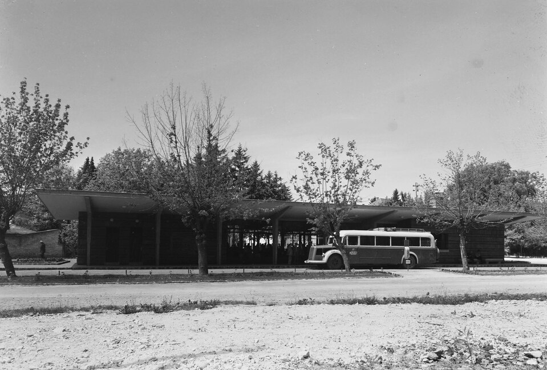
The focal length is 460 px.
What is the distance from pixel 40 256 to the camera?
45.1 metres

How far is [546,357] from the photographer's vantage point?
253 inches

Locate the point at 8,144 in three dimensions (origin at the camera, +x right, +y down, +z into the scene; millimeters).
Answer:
(-10551, -1624, 18383)

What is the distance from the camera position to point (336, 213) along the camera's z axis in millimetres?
24465

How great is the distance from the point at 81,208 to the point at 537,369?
1145 inches

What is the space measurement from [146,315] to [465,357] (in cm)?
579

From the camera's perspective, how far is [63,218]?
37822 mm

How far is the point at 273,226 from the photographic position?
34248 mm

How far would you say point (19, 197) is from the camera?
62.2 feet

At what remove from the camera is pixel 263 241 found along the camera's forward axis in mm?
37778

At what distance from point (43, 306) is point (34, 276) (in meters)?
10.3

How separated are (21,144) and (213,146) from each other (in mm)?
7686

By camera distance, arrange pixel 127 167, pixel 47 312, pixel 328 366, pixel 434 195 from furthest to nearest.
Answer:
pixel 127 167 → pixel 434 195 → pixel 47 312 → pixel 328 366

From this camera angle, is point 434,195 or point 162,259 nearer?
point 434,195

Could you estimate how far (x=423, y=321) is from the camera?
876cm

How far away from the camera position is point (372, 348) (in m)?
6.74

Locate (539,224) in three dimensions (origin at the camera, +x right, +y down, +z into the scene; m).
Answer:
(23.81, 3.50, 41.26)

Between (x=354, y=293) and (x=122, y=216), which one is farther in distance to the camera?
(x=122, y=216)

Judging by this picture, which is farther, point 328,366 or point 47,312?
point 47,312

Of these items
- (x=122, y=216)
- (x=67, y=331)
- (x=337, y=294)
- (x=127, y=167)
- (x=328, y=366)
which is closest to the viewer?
(x=328, y=366)

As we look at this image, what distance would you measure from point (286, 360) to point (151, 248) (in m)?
27.8

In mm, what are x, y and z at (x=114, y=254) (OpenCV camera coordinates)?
(-11052, 4874, 32129)

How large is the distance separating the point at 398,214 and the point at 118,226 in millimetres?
20025
